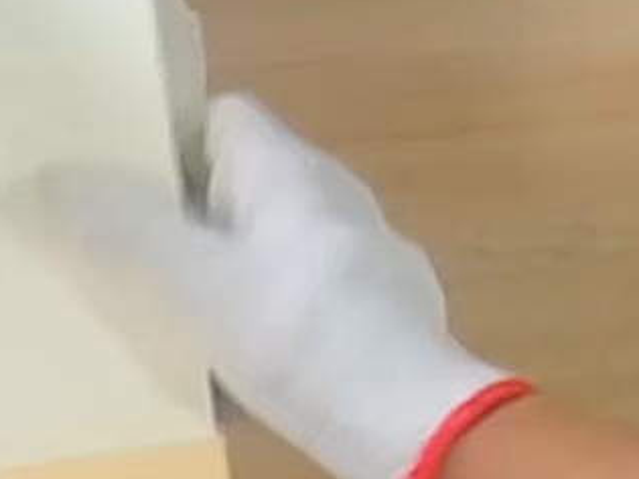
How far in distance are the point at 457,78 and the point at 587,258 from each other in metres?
0.131

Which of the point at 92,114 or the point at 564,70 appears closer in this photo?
the point at 92,114

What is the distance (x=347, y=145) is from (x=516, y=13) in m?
0.115

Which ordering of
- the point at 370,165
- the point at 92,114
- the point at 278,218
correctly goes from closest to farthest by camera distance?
the point at 278,218 → the point at 92,114 → the point at 370,165

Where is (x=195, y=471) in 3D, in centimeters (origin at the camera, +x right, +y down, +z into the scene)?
(-3.0, 5.7, 33.9)

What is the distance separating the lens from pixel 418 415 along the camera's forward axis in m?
0.331

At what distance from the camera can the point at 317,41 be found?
68.5cm

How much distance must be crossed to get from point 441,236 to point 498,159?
0.158ft

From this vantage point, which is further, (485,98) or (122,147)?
(485,98)

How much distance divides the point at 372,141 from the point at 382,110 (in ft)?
0.062

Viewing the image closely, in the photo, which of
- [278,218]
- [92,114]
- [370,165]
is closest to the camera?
[278,218]

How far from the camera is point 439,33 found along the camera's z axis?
2.229ft

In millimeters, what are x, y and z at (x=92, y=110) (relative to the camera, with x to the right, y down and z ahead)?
(-65, -37, 400)

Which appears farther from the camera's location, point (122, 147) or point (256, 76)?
point (256, 76)

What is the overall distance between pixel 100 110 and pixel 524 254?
0.799ft

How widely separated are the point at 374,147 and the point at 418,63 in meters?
0.056

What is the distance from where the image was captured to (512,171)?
61.4cm

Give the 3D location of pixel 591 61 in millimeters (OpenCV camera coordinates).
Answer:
(133, -87, 656)

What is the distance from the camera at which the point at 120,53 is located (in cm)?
40.8

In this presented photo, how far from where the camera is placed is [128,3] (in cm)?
41.6

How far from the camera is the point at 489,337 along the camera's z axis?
0.573 m

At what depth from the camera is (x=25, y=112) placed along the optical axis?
1.335 ft

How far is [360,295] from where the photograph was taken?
34.7 cm
